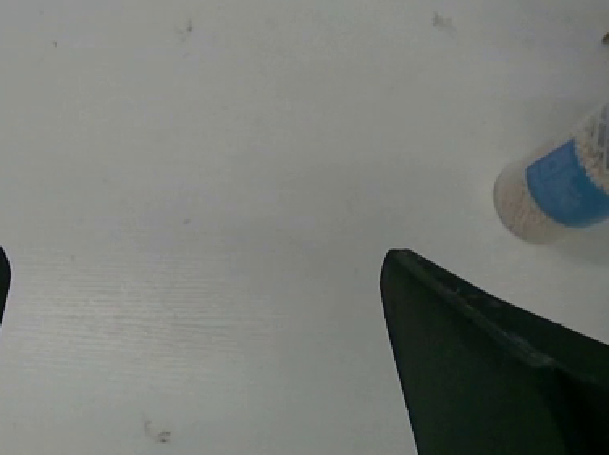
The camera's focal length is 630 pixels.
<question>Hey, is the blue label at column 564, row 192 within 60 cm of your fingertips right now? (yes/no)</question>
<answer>Yes</answer>
